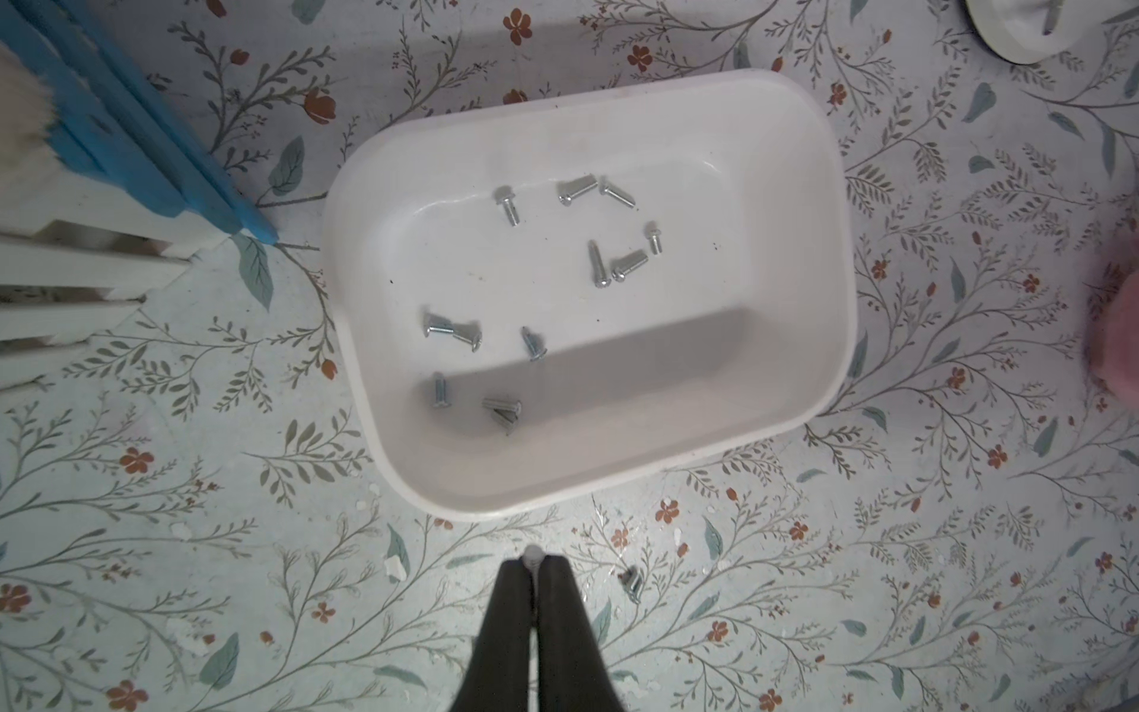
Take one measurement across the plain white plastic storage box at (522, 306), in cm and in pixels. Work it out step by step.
Physical size ≈ 25.0 cm
Edges: (339, 338), (851, 249)
Size in the image = √((851 - 339)² + (338 - 249)²) = 520 px
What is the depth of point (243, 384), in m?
0.216
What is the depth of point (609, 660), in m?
0.061
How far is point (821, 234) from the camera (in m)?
0.211
